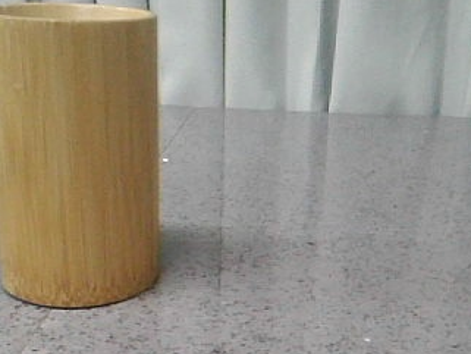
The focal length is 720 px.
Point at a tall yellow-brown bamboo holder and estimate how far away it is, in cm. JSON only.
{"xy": [68, 71], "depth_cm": 29.9}
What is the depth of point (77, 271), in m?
0.337
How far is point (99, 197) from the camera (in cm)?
32.5
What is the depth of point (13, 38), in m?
0.294
